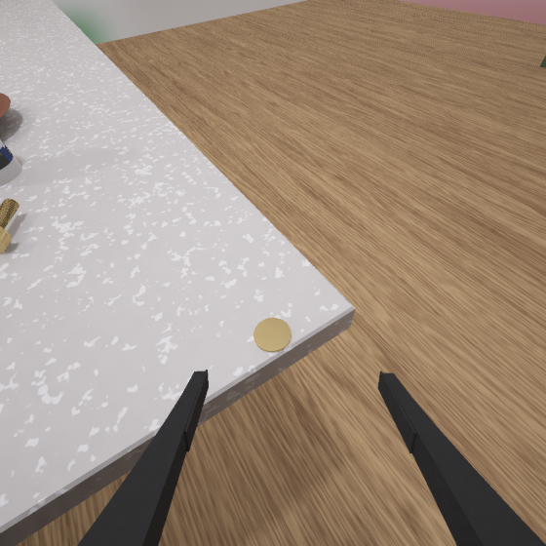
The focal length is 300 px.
How far off is the coin at (272, 334) from whoever took this picture, in inches? Answer in a sentence.

In camera coordinates, the coin at (272, 334) has a depth of 7.8 in.

How far off is the surface at (271, 289) from whoever took this picture, in inches? Answer in a sentence.

In camera coordinates, the surface at (271, 289) has a depth of 8.9 in.

How far off is the surface at (545, 428) from whoever took this picture, in inches? Answer in a sentence.

In camera coordinates, the surface at (545, 428) has a depth of 31.6 in.

How far off is the surface at (280, 211) from whoever took this picture, in inches? Answer in a sentence.

In camera coordinates, the surface at (280, 211) has a depth of 56.4 in.

How far off is the surface at (421, 152) from whoever took this picture, in inches? Answer in a sentence.

In camera coordinates, the surface at (421, 152) has a depth of 66.5 in.

How far off is the surface at (88, 265) from whoever took this picture, in inches? Answer in a sentence.

In camera coordinates, the surface at (88, 265) has a depth of 9.9 in.

The surface at (217, 470) is how far from the camera, in inches? Answer in a sentence.

The z-distance from the camera to the surface at (217, 470) is 30.8 in.

